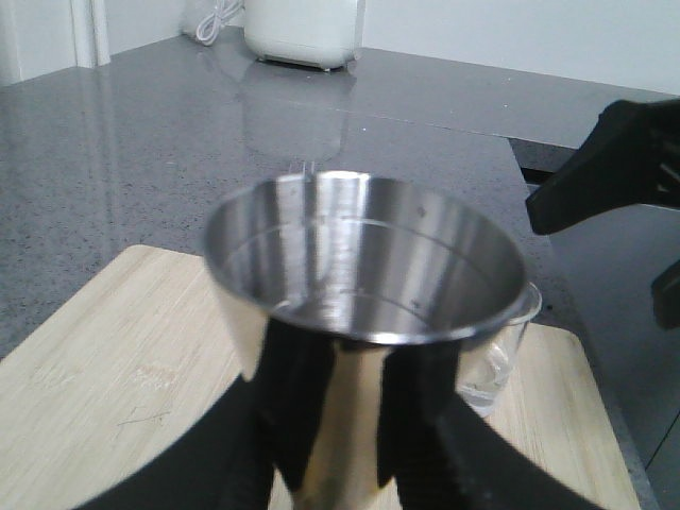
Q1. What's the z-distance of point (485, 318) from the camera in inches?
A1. I'd say 3.6 inches.

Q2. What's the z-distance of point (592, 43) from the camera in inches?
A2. The camera is 46.2 inches from point (592, 43).

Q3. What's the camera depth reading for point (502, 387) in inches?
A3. Roughly 10.0 inches.

